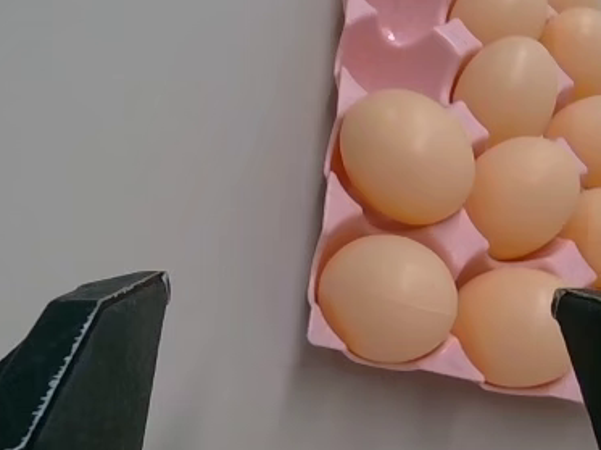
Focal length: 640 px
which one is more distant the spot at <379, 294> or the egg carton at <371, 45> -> The egg carton at <371, 45>.
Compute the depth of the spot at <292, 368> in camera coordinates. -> 0.199m.
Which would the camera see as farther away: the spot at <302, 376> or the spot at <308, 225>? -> The spot at <308, 225>.
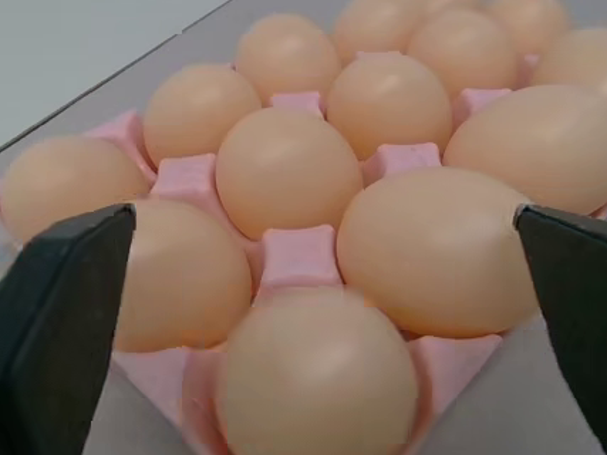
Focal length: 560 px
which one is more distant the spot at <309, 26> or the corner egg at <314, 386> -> The spot at <309, 26>.
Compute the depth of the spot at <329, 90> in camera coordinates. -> 0.193m.
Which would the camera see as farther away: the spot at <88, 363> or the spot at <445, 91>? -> The spot at <445, 91>.
